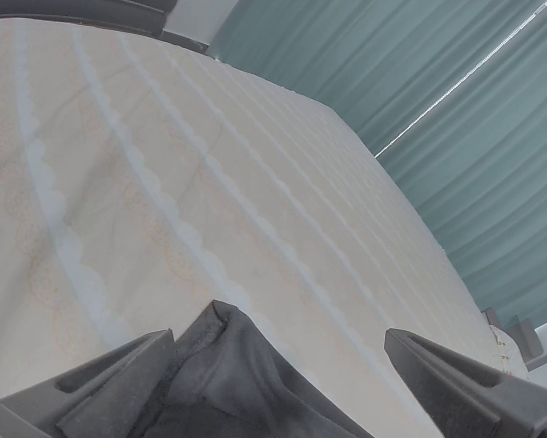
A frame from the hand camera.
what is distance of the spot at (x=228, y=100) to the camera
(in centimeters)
35.3
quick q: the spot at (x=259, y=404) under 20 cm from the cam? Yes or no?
yes
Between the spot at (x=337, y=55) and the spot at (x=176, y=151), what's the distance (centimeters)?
151.4
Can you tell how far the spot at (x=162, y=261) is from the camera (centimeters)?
13.9
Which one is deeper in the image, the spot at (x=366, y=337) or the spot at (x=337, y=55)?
spot at (x=337, y=55)
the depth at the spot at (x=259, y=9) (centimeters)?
138.6
